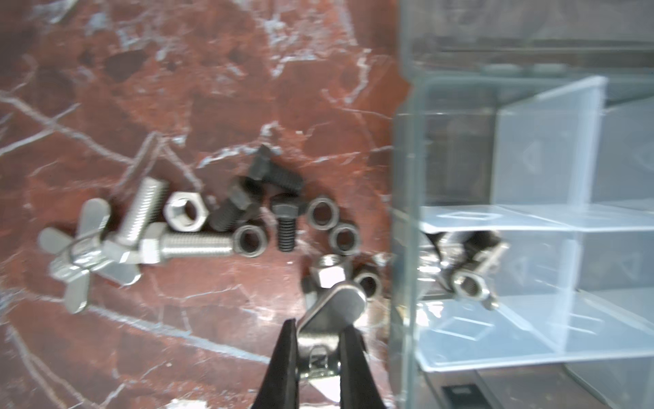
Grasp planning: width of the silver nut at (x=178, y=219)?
around 2.7 centimeters
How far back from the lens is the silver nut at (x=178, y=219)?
around 14.5 centimeters
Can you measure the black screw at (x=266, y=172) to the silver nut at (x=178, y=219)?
around 6.5 centimeters
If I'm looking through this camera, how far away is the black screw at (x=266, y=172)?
around 13.5 centimeters
